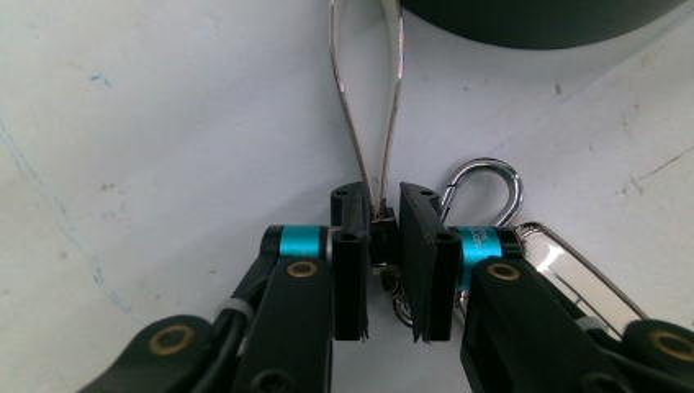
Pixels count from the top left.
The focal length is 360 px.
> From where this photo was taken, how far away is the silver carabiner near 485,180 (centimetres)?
Approximately 11.2 centimetres
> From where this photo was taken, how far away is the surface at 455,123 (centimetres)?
Approximately 11.2 centimetres
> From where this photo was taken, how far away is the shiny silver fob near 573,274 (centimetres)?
Approximately 11.1 centimetres
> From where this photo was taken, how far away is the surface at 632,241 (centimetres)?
Approximately 11.1 centimetres
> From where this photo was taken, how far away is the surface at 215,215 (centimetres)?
Approximately 11.3 centimetres
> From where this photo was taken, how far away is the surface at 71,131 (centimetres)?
Approximately 11.4 centimetres
